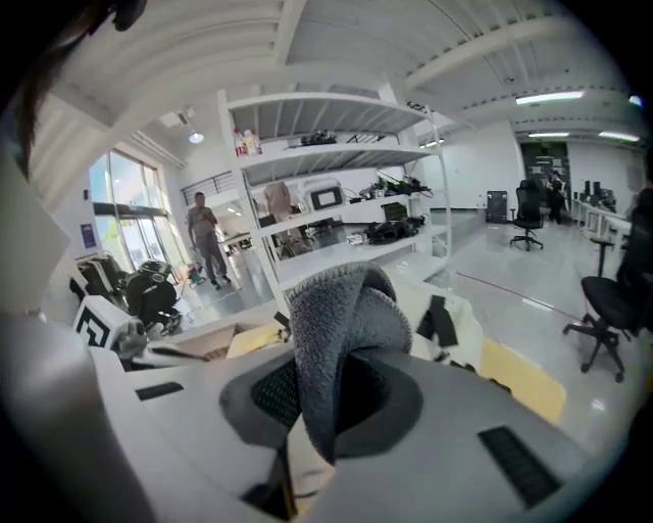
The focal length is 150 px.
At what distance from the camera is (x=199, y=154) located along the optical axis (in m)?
4.186

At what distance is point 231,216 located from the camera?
5049 mm

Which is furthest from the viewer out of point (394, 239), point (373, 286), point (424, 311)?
point (394, 239)

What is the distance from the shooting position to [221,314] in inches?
62.03

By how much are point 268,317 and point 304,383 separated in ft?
5.719

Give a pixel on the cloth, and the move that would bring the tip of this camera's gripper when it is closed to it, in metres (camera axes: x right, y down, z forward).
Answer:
(333, 323), offset (0.011, -0.026, -0.037)

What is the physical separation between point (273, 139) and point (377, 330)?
1766 mm

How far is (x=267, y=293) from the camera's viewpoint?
1813 mm

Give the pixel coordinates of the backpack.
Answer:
(454, 316)

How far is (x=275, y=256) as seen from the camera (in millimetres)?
2279

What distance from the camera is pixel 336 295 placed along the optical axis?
0.234 feet

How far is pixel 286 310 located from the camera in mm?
1039

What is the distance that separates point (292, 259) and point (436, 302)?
1.347 meters

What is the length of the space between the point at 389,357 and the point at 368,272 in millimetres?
47

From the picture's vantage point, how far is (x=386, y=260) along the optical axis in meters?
2.092

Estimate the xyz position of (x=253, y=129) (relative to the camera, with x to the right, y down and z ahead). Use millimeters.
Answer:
(-591, -1123, 964)

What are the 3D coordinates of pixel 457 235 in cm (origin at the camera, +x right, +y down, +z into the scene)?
(283.0, -63.4, 267.8)

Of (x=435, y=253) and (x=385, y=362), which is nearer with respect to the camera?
(x=385, y=362)

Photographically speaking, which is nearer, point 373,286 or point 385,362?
point 385,362
